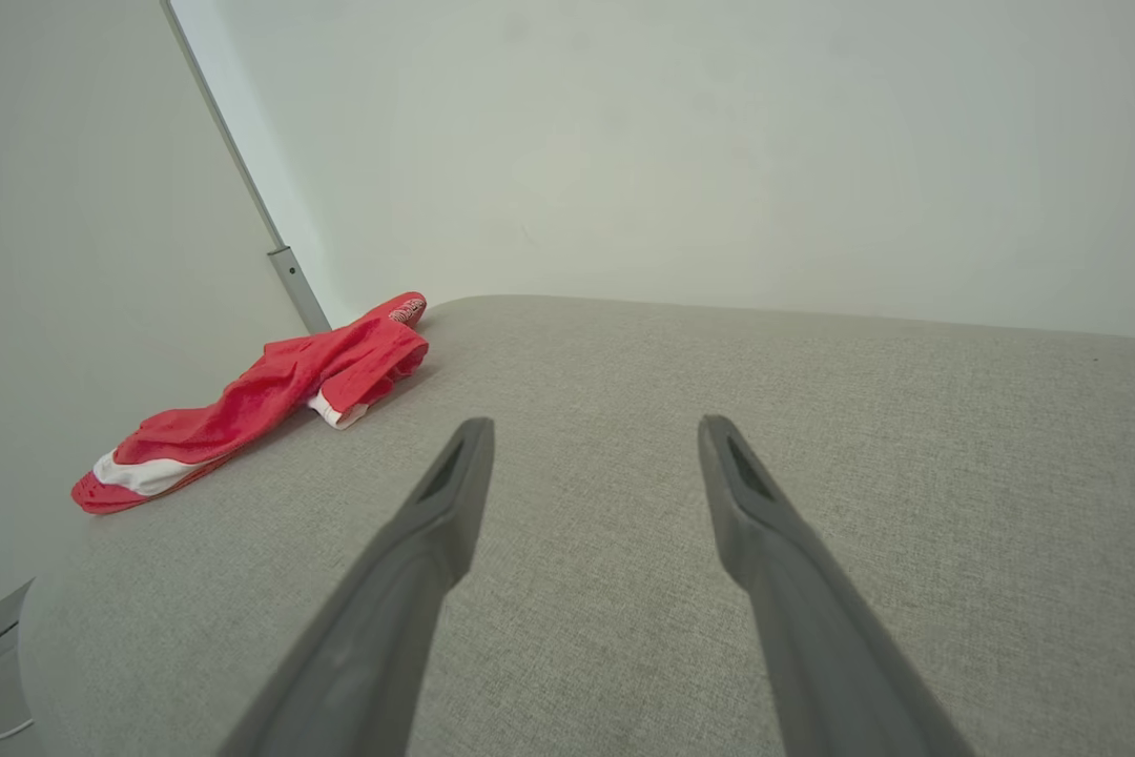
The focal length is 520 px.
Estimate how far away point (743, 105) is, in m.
0.49
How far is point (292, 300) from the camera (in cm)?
100.7
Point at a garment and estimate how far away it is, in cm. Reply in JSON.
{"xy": [277, 393], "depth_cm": 38.2}
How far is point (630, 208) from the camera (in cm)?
61.2
